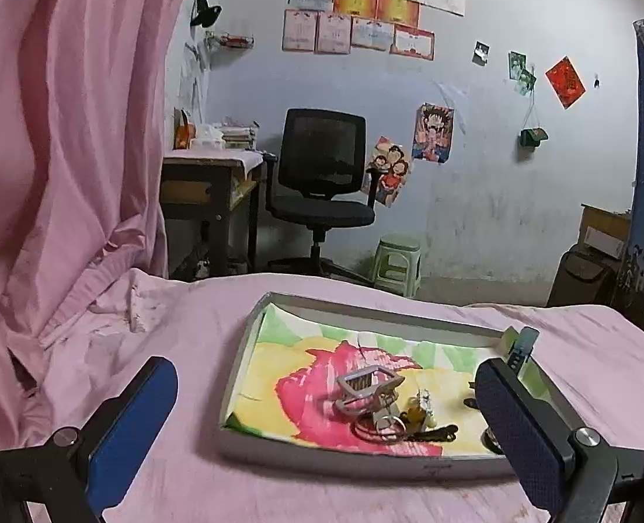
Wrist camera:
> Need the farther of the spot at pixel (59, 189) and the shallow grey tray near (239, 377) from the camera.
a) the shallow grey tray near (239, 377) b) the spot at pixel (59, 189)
b
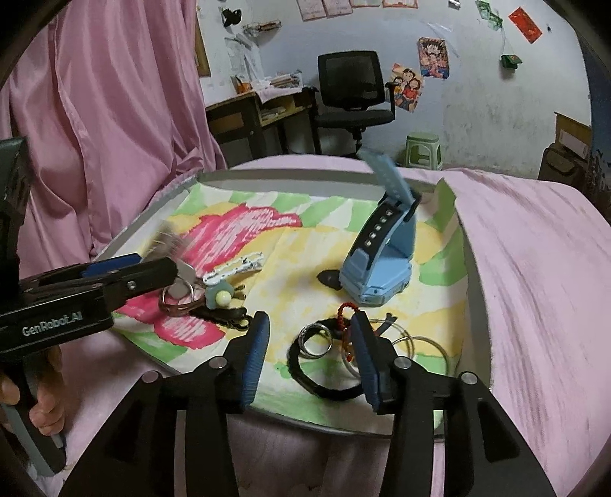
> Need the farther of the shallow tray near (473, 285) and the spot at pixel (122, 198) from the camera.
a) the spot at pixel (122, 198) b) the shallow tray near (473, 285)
a
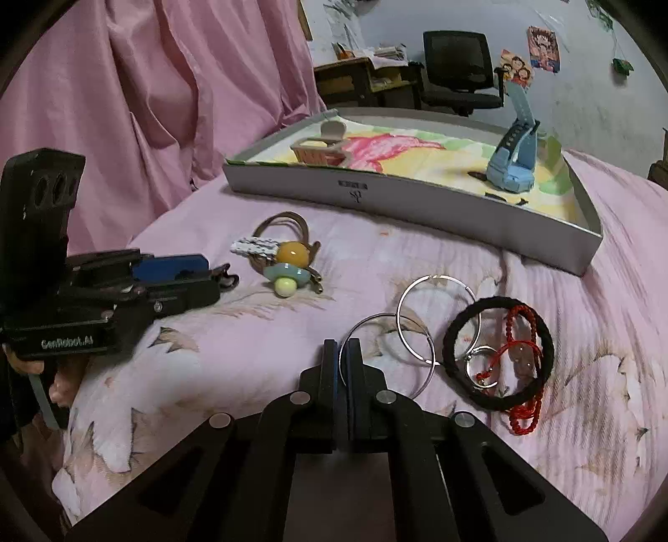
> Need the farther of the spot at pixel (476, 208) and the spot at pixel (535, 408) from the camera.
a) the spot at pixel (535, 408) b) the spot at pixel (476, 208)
b
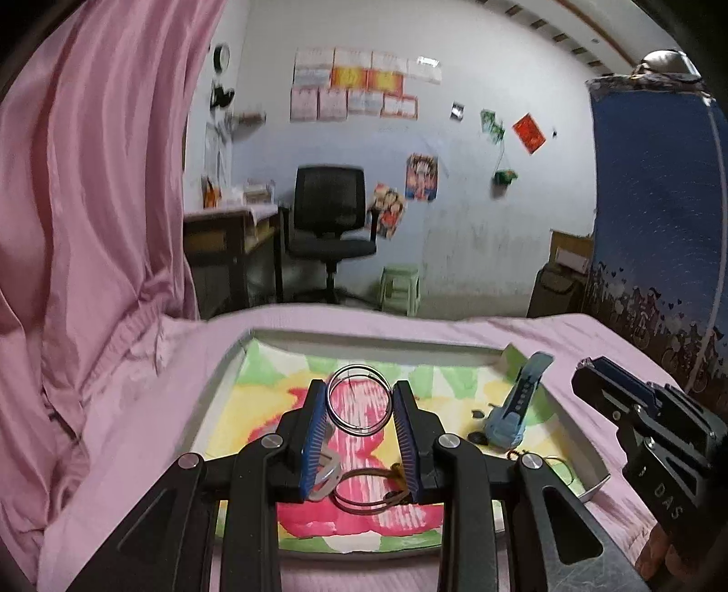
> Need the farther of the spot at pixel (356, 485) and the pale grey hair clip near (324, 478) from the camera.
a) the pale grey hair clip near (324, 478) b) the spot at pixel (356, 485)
b
